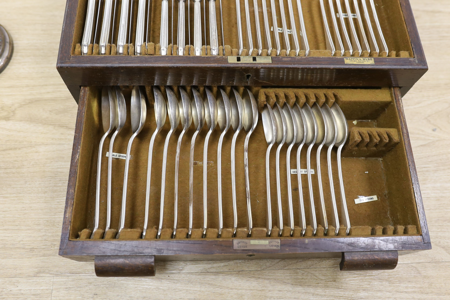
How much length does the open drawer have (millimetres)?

It's about 487 millimeters long.

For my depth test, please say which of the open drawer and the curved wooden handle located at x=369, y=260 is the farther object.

I'd go with the open drawer.

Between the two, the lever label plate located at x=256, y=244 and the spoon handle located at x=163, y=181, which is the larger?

The spoon handle, by longest dimension.

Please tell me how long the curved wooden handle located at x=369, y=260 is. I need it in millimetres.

Best guess, 72 millimeters.

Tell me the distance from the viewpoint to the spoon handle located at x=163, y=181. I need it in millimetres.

It's roughly 614 millimeters from the lens.

